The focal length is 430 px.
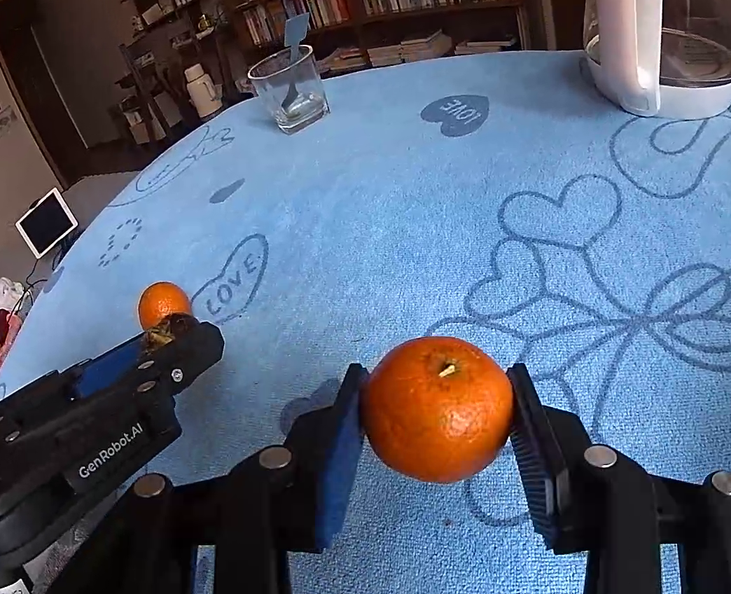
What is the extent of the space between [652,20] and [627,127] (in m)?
0.088

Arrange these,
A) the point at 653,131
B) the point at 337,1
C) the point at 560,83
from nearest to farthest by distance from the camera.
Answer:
1. the point at 653,131
2. the point at 560,83
3. the point at 337,1

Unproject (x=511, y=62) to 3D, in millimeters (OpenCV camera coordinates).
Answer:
(147, -247, 386)

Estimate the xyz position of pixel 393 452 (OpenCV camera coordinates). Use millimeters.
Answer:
(6, 37, 97)

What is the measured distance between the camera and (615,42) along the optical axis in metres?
0.206

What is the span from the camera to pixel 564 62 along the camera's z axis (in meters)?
0.358

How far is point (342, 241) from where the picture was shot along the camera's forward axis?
10.84 inches

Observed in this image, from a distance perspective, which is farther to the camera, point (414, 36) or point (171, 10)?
point (171, 10)

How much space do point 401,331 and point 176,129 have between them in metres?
2.194

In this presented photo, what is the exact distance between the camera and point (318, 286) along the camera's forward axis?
25.6cm

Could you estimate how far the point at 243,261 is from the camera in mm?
297

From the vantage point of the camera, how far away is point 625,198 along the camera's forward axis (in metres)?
0.216

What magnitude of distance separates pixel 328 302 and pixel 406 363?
14.8 cm

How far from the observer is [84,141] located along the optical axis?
4057mm

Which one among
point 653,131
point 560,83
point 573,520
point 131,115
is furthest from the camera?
point 131,115

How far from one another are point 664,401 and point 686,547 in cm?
11.0

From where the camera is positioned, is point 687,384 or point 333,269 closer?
point 687,384

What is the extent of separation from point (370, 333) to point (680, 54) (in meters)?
0.304

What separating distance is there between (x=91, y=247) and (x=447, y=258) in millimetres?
384

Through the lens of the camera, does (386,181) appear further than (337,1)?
No

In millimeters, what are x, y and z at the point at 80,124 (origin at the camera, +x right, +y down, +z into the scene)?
(-3388, -1861, 3886)

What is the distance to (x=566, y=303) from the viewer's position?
0.621ft

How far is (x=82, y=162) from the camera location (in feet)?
12.743
